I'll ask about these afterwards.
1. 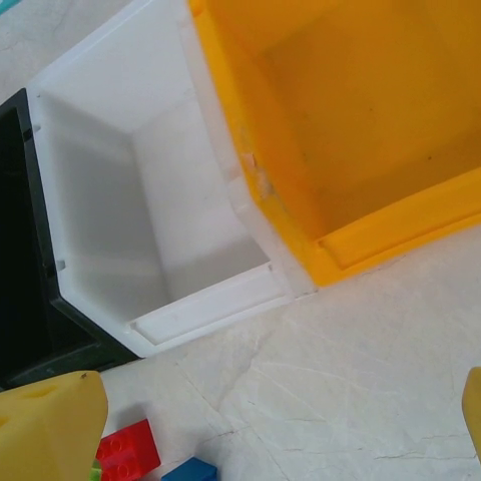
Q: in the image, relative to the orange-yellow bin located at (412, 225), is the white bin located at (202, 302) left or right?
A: left
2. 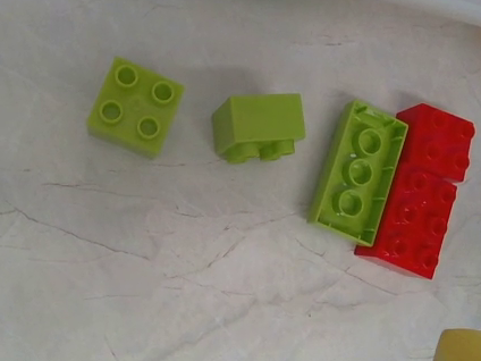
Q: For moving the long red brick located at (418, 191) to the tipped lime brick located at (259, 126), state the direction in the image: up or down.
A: up
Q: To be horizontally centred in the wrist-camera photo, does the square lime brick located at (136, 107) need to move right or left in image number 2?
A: right
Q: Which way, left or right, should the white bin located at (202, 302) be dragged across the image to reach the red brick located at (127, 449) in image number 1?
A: left
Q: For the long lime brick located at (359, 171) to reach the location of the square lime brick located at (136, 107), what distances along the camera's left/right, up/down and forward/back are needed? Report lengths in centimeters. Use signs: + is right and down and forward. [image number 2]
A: [-10.3, -2.6, -3.2]
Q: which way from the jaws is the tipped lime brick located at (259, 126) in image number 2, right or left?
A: right
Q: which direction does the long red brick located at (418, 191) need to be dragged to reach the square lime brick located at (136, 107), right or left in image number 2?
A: left
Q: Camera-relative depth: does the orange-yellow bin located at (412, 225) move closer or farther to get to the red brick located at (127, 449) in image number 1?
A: farther
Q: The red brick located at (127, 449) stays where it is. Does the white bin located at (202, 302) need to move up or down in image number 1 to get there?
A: down
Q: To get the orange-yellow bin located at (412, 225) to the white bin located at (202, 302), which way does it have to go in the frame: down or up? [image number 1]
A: down
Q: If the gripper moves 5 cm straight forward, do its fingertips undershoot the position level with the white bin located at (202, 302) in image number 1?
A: Yes.
